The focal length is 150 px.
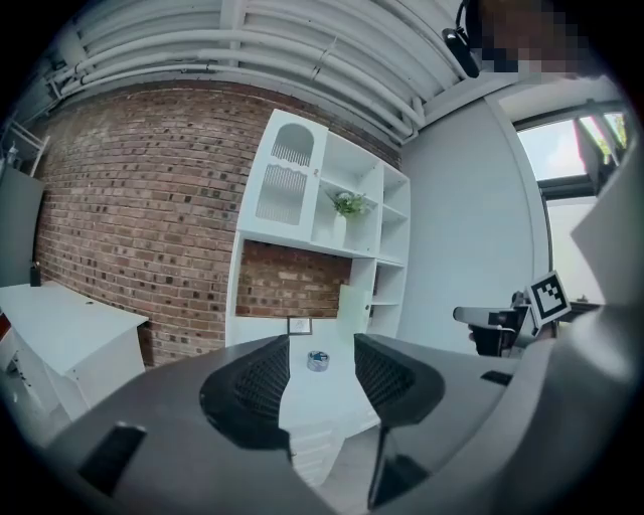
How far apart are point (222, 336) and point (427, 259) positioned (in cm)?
156.7

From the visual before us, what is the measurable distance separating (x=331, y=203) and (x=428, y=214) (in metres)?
0.905

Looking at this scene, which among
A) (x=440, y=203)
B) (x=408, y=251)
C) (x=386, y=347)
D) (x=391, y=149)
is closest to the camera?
(x=386, y=347)

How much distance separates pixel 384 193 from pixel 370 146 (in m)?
0.561

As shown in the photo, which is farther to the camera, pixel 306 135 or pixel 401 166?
pixel 401 166

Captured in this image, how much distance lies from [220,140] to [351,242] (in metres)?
1.125

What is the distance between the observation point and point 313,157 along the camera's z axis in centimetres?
65.1

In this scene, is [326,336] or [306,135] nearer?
[306,135]

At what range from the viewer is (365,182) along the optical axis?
0.977 metres

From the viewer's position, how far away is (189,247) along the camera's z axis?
0.695 m

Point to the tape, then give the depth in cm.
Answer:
(318, 361), 52.8 cm

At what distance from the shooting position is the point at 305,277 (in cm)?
98.4

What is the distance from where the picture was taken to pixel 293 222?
2.033 feet

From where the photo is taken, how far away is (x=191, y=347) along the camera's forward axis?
2.212 feet

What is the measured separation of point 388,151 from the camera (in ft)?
4.494

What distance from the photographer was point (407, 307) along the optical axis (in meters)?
1.177

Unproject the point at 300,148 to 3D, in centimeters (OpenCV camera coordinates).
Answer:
(-10.3, -52.3, 63.1)

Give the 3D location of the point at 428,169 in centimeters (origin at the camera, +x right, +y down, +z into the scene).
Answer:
(100.1, -83.2, 114.1)
